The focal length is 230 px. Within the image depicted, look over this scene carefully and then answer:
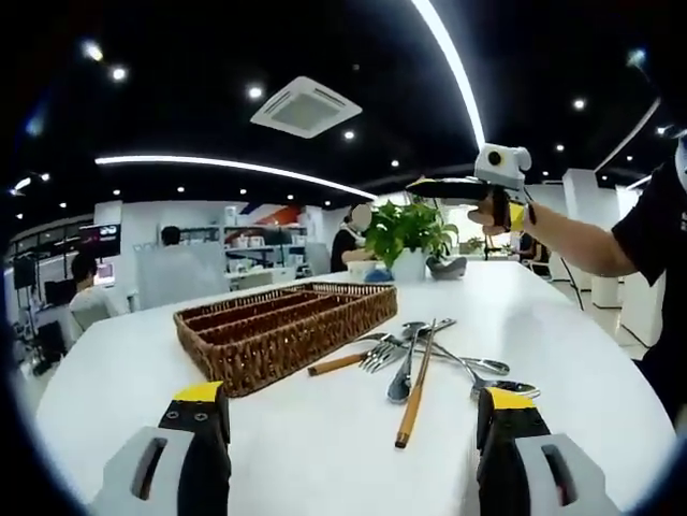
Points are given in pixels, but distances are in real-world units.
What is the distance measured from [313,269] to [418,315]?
1541 mm

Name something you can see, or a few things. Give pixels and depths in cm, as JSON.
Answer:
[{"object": "wicker tray", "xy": [288, 328], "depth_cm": 21.9}]

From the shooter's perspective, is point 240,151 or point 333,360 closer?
point 333,360

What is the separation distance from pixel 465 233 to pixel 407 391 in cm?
467.7

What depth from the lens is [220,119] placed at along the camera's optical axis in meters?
1.88

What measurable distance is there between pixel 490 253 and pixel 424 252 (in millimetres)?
2477

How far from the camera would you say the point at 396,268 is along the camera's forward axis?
85.0 centimetres

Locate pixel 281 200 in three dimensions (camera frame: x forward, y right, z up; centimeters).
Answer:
(501.4, -176.7, 187.8)

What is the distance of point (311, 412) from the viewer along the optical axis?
0.514 feet

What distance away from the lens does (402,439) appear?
113 mm

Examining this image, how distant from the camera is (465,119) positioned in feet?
7.51

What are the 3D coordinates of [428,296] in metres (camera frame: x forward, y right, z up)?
(0.555, 0.187, -0.044)

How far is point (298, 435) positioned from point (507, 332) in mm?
291

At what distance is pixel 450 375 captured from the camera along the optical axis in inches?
7.50

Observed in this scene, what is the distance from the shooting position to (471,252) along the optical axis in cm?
358.6

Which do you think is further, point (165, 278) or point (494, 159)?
point (165, 278)

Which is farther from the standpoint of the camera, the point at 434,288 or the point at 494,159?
the point at 434,288

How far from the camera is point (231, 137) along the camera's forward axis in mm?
2308
